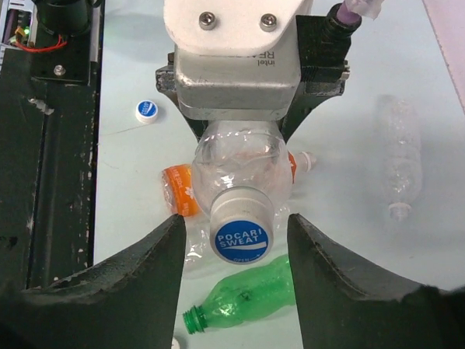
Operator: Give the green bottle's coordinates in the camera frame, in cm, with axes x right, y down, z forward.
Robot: (1.7, 13.2, 39.2)
